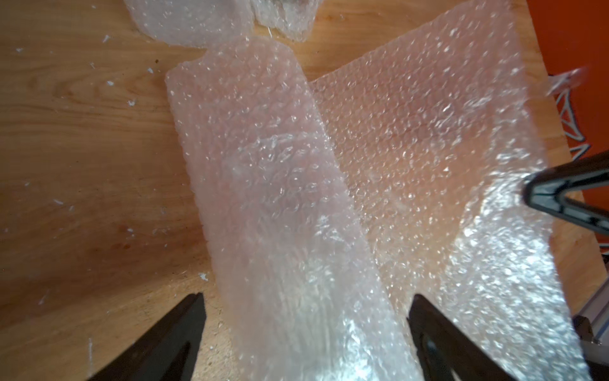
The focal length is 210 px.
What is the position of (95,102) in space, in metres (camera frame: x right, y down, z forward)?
(-0.148, -0.053, 0.148)

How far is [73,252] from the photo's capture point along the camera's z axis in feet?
0.438

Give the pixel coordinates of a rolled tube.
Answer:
[273,184]

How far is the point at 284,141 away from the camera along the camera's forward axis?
0.443 ft

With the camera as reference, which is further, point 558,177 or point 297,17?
point 297,17

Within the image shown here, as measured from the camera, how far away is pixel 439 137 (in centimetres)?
15.3

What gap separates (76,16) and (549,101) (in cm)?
67.1

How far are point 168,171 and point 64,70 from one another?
0.089 meters

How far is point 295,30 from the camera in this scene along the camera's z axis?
209mm

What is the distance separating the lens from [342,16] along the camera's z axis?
0.791ft

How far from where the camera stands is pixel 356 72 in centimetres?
22.0

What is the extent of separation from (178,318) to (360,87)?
0.700 ft

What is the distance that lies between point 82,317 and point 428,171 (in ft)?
0.803

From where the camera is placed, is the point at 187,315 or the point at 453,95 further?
the point at 453,95

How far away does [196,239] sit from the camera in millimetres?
159

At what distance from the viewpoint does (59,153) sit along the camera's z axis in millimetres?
137

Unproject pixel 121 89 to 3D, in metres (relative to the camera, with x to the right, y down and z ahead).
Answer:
(-0.136, -0.064, 0.154)

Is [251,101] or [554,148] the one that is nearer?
[251,101]
